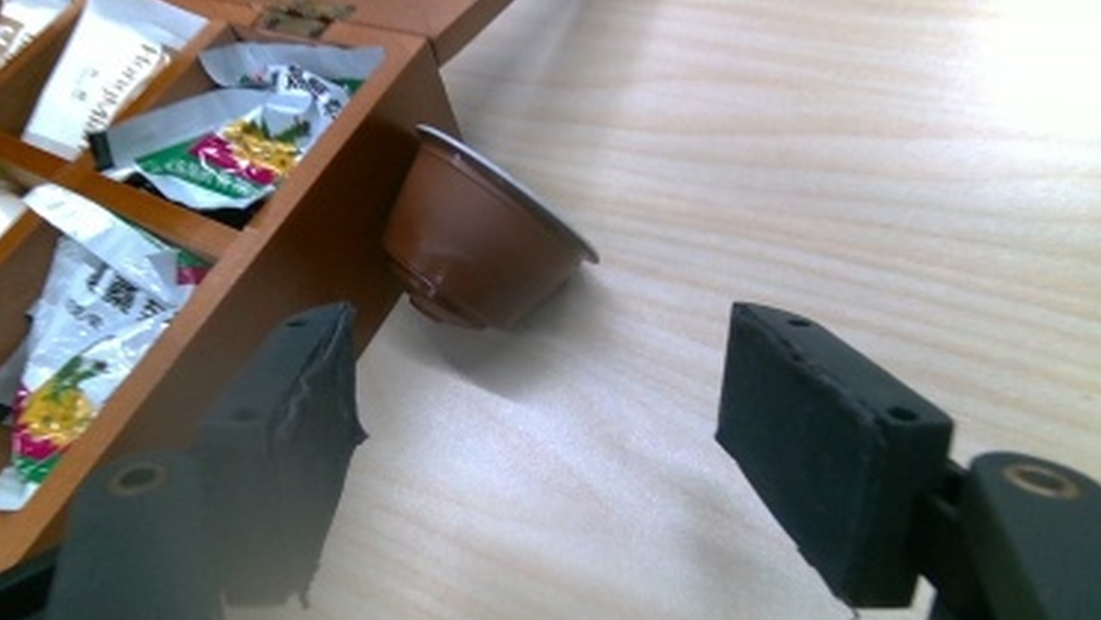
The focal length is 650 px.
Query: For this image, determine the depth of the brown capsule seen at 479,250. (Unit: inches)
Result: 5.6
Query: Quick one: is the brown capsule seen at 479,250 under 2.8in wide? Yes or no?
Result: Yes.
